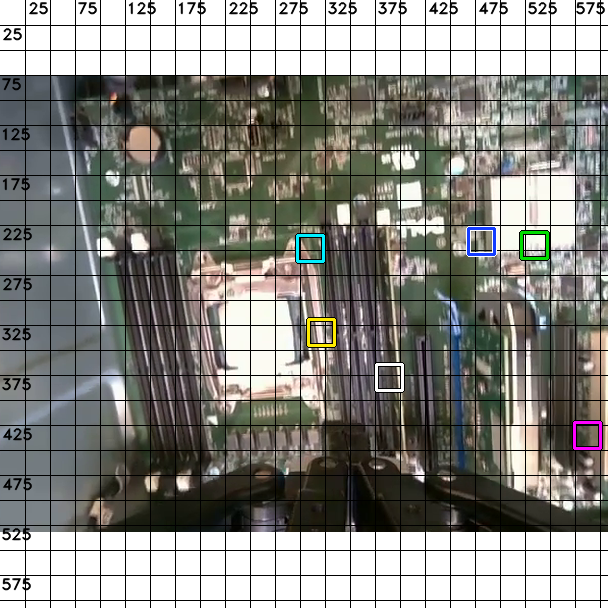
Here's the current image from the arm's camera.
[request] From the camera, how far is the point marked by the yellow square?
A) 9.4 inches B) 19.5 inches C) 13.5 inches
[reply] A) 9.4 inches
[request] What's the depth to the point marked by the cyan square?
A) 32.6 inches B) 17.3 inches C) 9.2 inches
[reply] C) 9.2 inches
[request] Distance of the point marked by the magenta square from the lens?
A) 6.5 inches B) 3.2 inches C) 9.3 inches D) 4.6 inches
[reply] C) 9.3 inches
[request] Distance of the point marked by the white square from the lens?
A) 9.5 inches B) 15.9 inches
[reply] A) 9.5 inches
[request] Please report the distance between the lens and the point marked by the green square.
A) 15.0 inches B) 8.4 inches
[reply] B) 8.4 inches
